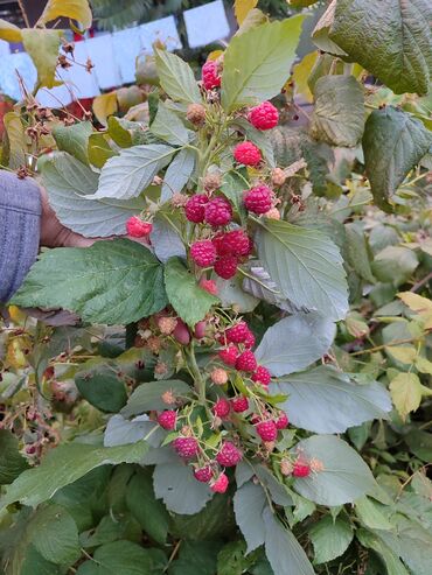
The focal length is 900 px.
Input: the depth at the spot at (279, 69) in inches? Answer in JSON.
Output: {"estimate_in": 24.3}
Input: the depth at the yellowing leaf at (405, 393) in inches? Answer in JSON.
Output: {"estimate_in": 38.4}
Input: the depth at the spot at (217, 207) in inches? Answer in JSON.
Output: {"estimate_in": 24.7}
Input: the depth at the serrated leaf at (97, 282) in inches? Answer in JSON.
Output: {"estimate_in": 26.0}
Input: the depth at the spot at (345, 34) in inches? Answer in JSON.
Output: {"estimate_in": 29.1}
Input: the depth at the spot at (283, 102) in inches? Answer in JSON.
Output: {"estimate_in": 38.2}
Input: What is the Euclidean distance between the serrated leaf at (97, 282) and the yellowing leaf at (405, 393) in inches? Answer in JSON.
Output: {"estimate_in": 17.5}
